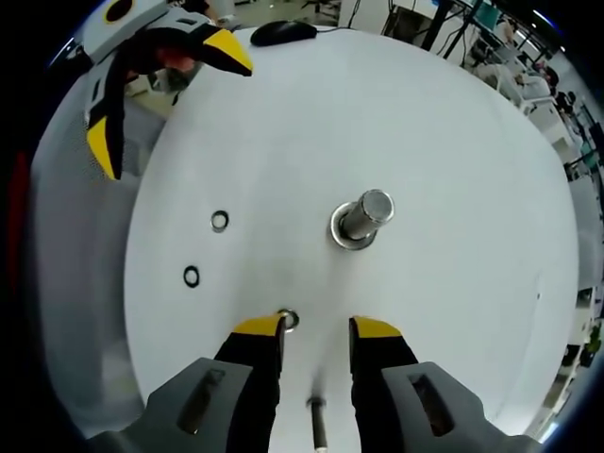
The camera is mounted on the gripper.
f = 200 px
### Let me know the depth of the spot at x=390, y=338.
It's about 6.9 cm away.

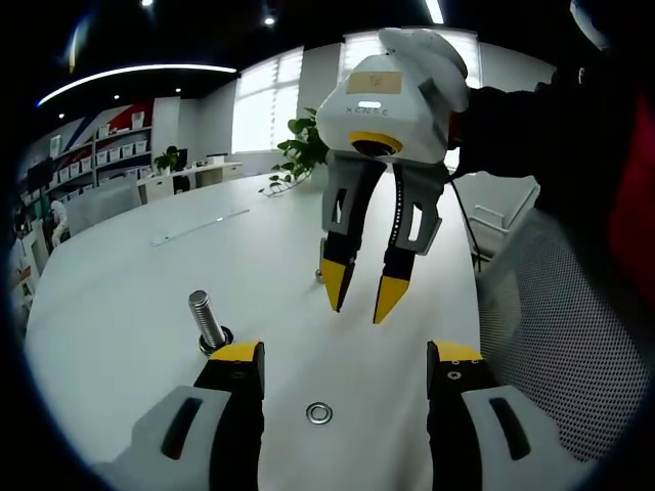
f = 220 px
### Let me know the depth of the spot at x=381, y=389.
It's about 15.2 cm away.

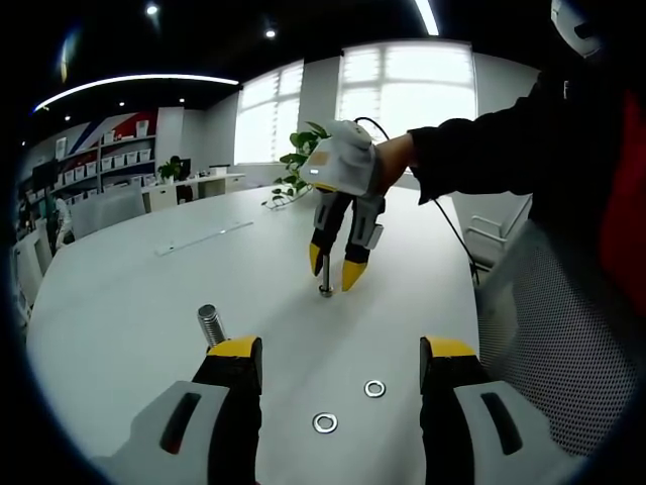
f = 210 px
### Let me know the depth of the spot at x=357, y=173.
It's about 20.3 cm away.

